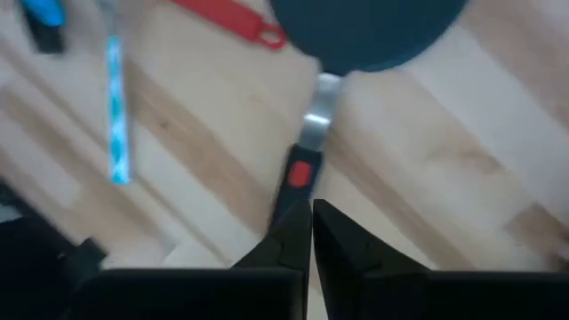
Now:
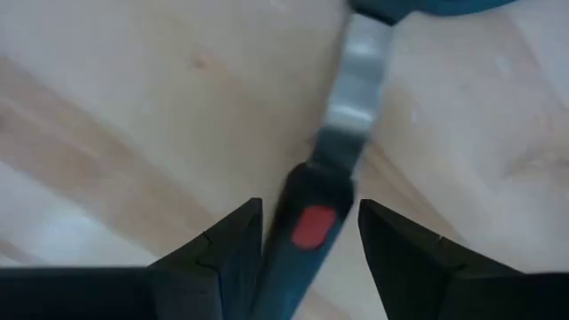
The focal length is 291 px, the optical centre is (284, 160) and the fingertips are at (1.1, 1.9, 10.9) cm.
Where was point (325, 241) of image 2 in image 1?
[307, 182]
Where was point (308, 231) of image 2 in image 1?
[297, 177]
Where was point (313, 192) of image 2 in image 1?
[300, 155]
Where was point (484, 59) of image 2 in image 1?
[399, 94]
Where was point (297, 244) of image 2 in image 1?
[292, 185]
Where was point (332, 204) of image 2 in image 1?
[308, 162]
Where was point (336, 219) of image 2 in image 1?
[311, 170]
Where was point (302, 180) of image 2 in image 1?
[294, 149]
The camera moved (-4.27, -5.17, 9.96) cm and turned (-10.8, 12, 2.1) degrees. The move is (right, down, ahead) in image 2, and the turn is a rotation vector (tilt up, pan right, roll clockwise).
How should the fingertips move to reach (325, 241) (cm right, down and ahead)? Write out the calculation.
Same point in image 1: (307, 182)
Lens distortion: small
Without the rotation = (307, 182) rotated by (10.8, -12, -2.1) degrees = (245, 127)
Parallax in y = 127 - 241 = -114 px
Pixels from centre = 127 - 160 = -33 px
Depth = (focal length * move down - pixels from centre * move ahead) / parallax = (291 * (-5.17) - (-33) * 9.96) / (-114) = (-1504.47 - (-328.68)) / (-114) = -1175.79 / (-114) = 10.3 cm
Right of the camera = (x - centre x) * depth / focal length = (325 - 284) * 10.3 / 291 = 1.5 cm
Down from the camera = (y - centre y) * depth / focal length = (241 - 160) * 10.3 / 291 = 2.9 cm
From the fingertips = (right, down, depth) - fingertips = (1.5, 2.9, 10.3) - (1.1, 1.9, 10.9) = (0.4, 1.0, -0.6) cm
Would the fingertips close on that exact spot? yes
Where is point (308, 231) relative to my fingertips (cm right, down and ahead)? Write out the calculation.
Same point in image 1: (297, 177)
Lens distortion: small
Without the rotation = (297, 177) rotated by (10.8, -12, -2.1) degrees = (235, 122)
Parallax in y = 122 - 231 = -109 px
Pixels from centre = 122 - 160 = -38 px
Depth = (focal length * move down - pixels from centre * move ahead) / parallax = (291 * (-5.17) - (-38) * 9.96) / (-109) = (-1504.47 - (-378.48)) / (-109) = -1125.99 / (-109) = 10.3 cm
Right of the camera = (x - centre x) * depth / focal length = (308 - 284) * 10.3 / 291 = 0.8 cm
Down from the camera = (y - centre y) * depth / focal length = (231 - 160) * 10.3 / 291 = 2.5 cm
From the fingertips = (right, down, depth) - fingertips = (0.8, 2.5, 10.3) - (1.1, 1.9, 10.9) = (-0.3, 0.6, -0.6) cm
Would the fingertips close on that exact spot? yes
